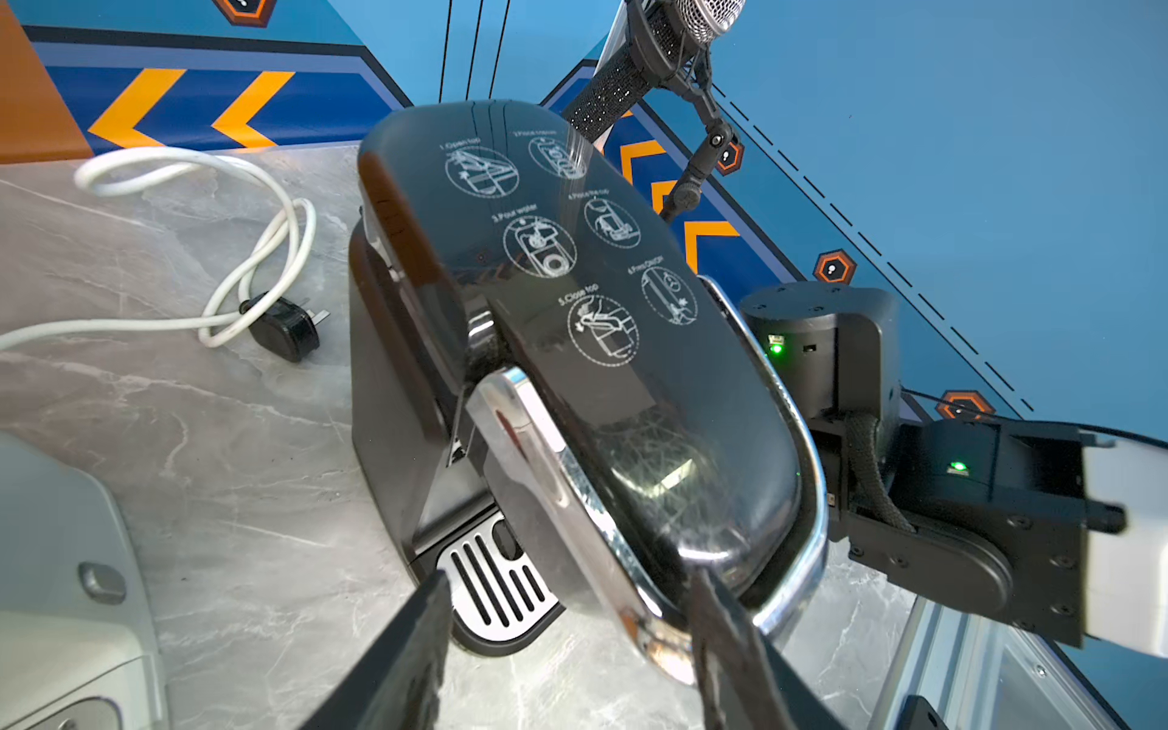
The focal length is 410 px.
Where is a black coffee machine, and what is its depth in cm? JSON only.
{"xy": [602, 421], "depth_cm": 10.9}
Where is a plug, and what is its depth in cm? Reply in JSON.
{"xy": [281, 330], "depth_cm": 28.4}
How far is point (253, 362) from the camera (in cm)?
30.2
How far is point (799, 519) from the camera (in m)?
0.120
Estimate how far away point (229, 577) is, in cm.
24.1
